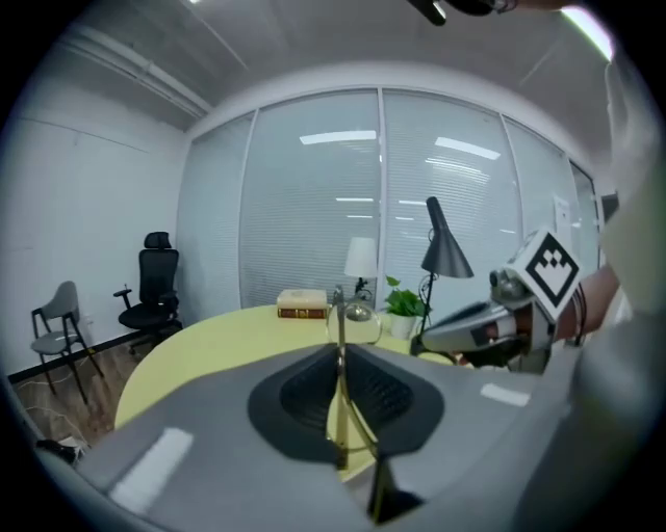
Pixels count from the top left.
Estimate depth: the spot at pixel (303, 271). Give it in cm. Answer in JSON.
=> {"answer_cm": 106.0}
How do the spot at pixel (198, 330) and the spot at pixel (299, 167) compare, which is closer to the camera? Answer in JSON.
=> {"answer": "spot at pixel (198, 330)"}
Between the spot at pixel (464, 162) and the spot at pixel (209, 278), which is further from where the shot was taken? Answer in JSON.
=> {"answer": "spot at pixel (209, 278)"}
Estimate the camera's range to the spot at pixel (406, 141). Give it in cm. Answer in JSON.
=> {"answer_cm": 84.9}
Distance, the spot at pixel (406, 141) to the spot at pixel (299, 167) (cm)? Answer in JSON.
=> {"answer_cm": 76.9}
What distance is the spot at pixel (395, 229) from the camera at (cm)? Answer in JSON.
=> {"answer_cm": 92.1}
